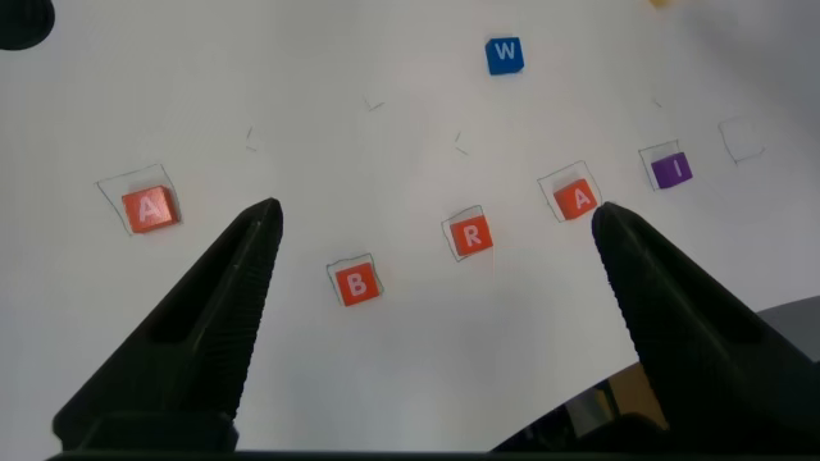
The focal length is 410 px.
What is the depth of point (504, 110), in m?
0.398
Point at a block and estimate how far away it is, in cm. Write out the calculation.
Position in the image: (149, 204)
Endpoints: (145, 190), (156, 228)
Size in pixels = √((156 − 145)² + (228 − 190)²) = 40 px
True size ≈ 3.0 cm
Distance = focal length × true size ÷ size in pixels = 410 × 3.0 ÷ 40 = 30.8 cm
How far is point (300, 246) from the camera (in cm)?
35.0
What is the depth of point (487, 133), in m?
0.393
